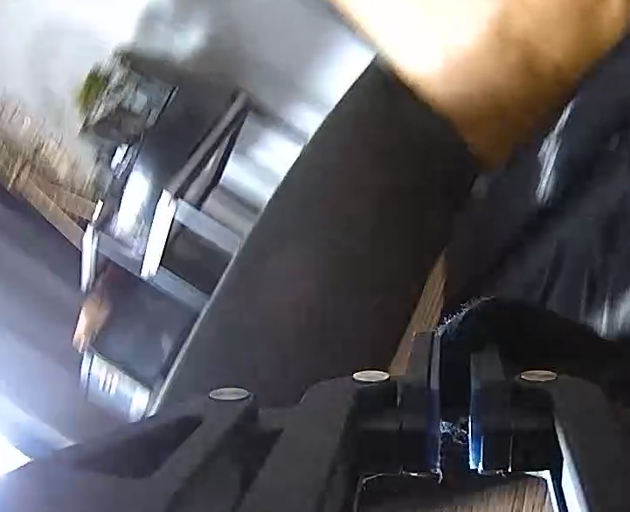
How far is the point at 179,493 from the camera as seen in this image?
6.9 centimetres

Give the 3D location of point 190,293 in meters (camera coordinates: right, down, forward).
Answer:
(-0.280, 0.083, 1.431)

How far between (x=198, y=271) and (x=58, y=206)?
1.435 ft

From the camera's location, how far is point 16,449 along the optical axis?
188.5cm

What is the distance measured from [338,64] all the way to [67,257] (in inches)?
50.00

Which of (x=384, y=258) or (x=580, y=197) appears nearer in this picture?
(x=580, y=197)

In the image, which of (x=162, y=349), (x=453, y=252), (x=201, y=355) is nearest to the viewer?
(x=453, y=252)

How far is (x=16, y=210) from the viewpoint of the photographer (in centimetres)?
201.4

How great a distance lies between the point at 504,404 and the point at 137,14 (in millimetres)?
1341

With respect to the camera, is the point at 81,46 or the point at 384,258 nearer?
the point at 384,258

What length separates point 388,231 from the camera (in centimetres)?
86.3

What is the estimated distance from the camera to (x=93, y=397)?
1.813 metres

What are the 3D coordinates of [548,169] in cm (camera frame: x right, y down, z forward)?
(17.7, -6.6, 47.1)

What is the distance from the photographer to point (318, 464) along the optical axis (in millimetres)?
76

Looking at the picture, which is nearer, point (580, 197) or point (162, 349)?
point (580, 197)

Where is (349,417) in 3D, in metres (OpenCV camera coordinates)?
(0.004, 0.023, 0.090)

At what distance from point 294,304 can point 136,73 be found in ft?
2.062

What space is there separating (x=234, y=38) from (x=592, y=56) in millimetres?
779

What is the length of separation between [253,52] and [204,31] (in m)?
0.115

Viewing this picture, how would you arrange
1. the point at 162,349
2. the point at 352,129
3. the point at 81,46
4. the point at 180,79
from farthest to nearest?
the point at 162,349, the point at 81,46, the point at 180,79, the point at 352,129

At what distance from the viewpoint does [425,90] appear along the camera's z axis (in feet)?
2.596

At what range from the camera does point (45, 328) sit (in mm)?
1940

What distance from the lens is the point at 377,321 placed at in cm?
79.3
